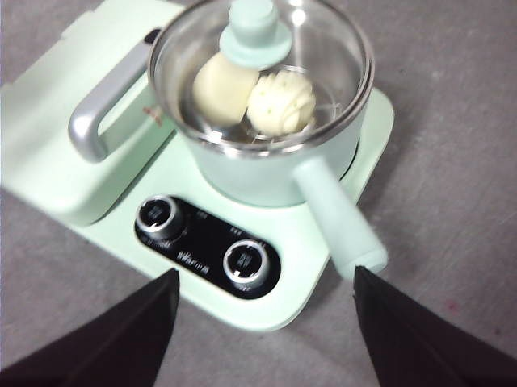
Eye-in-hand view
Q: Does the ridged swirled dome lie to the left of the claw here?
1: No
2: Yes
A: 1
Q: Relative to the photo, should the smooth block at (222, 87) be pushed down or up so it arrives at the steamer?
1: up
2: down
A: 2
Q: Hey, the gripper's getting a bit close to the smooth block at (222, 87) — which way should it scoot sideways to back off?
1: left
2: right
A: 2
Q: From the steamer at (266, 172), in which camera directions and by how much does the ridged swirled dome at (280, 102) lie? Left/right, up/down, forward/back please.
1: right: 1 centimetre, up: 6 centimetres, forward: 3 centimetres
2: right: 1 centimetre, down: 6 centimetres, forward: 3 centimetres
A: 1
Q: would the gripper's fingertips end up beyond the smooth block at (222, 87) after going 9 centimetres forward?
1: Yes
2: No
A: 2
